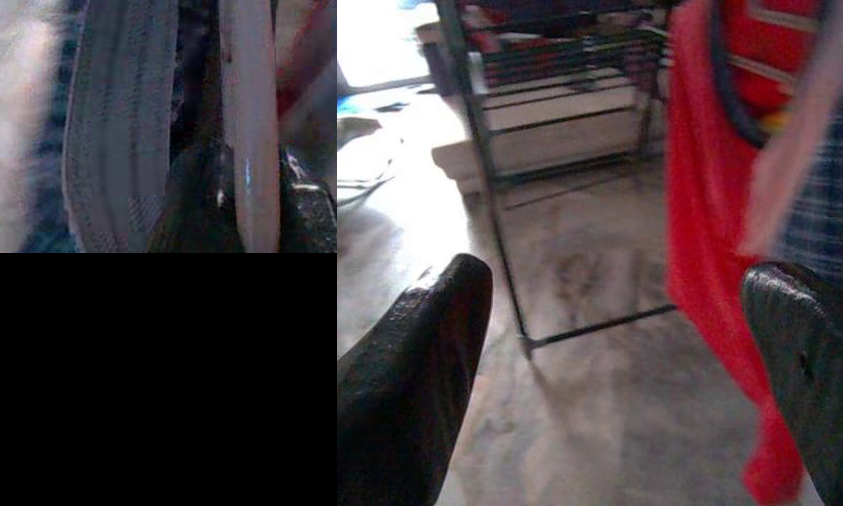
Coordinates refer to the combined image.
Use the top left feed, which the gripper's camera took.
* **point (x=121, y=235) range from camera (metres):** 0.102
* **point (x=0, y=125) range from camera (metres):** 0.943
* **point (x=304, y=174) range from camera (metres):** 0.070
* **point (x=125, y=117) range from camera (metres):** 0.114
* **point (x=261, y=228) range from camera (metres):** 0.065
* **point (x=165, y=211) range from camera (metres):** 0.068
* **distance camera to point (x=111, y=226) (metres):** 0.103
